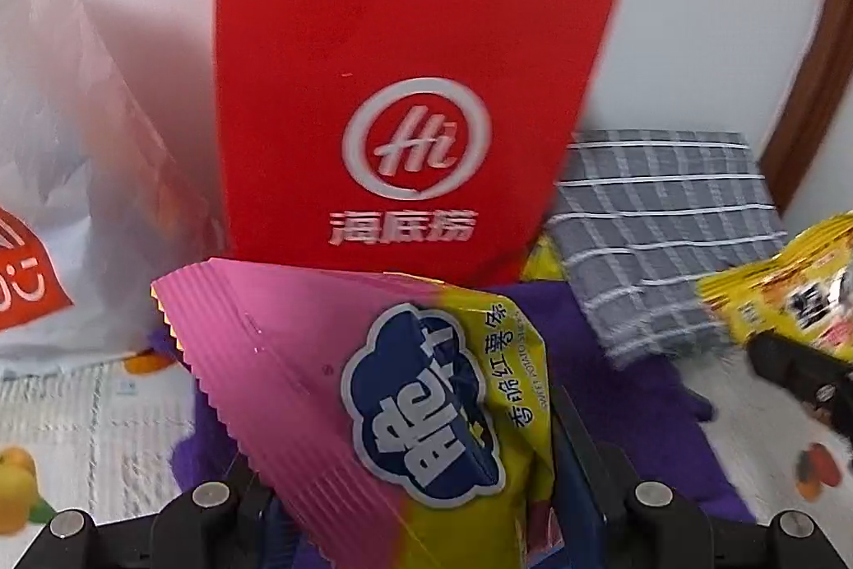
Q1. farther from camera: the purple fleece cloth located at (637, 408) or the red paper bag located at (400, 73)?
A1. the purple fleece cloth

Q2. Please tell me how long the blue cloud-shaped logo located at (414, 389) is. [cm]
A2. 3.8 centimeters

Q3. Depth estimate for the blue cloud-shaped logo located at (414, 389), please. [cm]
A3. 8.8 centimeters

